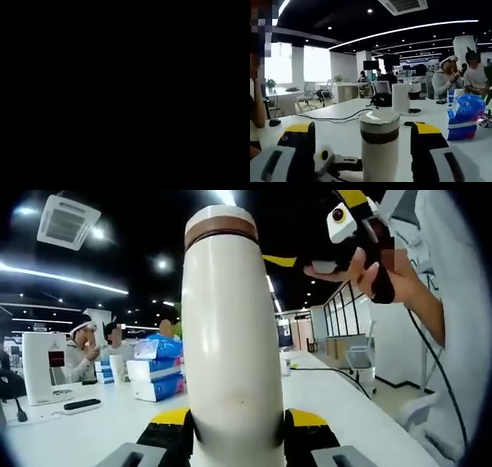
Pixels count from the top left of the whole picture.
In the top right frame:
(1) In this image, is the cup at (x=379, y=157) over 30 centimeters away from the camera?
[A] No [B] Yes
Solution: [A] No
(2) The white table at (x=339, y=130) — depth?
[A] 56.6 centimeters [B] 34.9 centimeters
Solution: [A] 56.6 centimeters
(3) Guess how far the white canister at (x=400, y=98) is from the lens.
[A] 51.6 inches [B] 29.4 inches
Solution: [B] 29.4 inches
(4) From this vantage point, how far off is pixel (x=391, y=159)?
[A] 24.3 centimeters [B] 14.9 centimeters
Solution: [B] 14.9 centimeters
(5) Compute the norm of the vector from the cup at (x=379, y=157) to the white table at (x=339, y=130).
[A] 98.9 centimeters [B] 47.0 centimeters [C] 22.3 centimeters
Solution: [B] 47.0 centimeters
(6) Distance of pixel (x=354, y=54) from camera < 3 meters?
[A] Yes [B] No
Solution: [B] No
